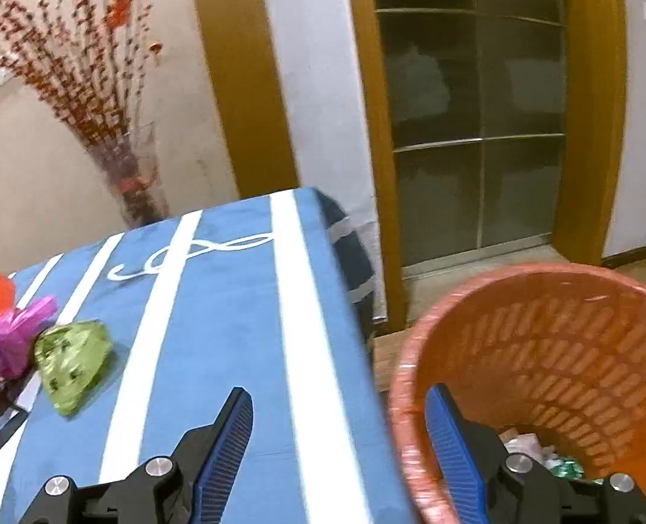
How far apart, point to point, are the spot at pixel x=438, y=140 and the spot at pixel x=524, y=148 (mm)? Just the number.
Answer: 414
delta depth the spot at pixel x=524, y=148 vs the spot at pixel x=594, y=112 (mm)? Just the number.
Answer: 260
Estimate how far from the lens the orange slatted trash basket at x=570, y=390 is. Use mm. Just the number.
Answer: 323
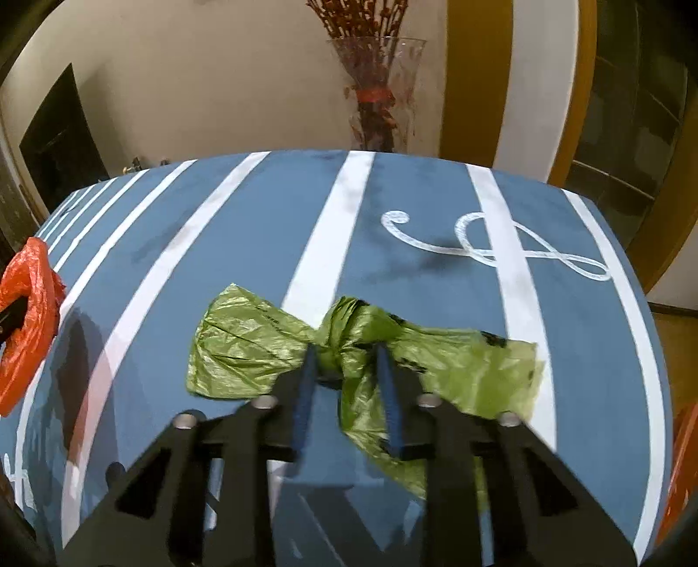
How far apart, point to point, are the spot at pixel x=455, y=214 and the spot at pixel x=339, y=418 (mm)? Just the number.
Answer: 173
delta depth the spot at pixel x=439, y=64 vs the spot at pixel x=257, y=316 (mm)? Just the number.
Answer: 321
Estimate how far from the lens the spot at pixel x=304, y=316 is. Use mm. Just the number.
Answer: 148
